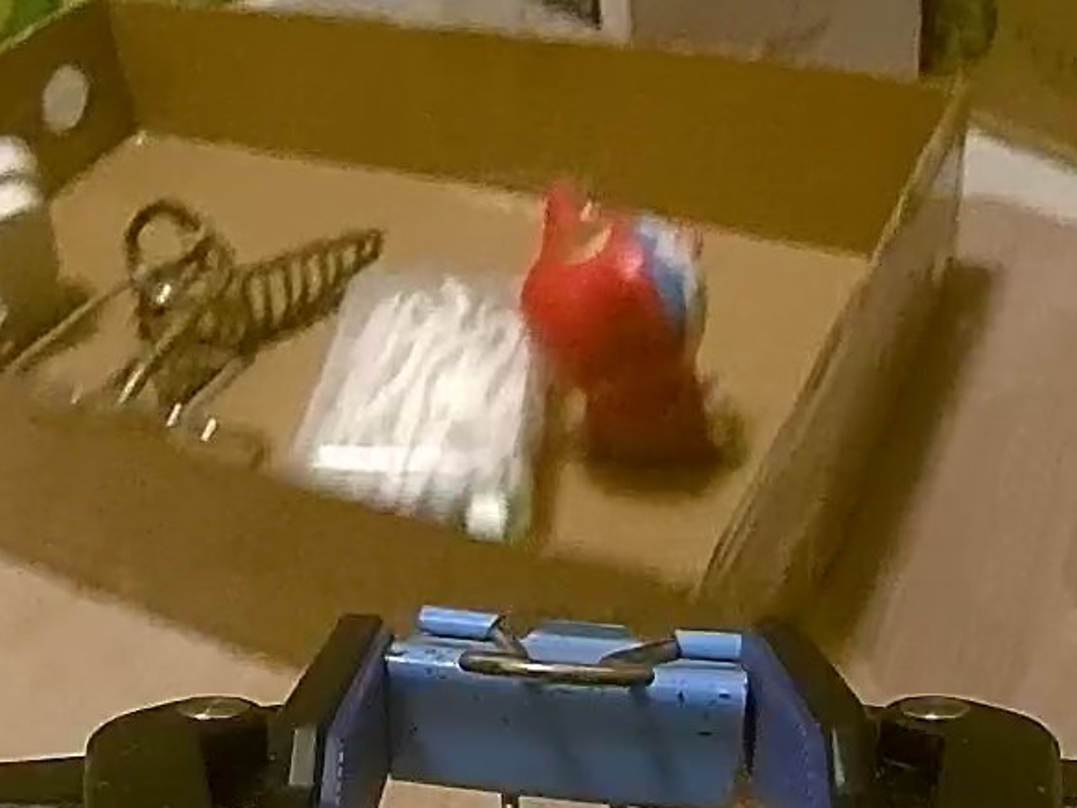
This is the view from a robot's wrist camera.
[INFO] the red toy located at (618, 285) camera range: 12 inches
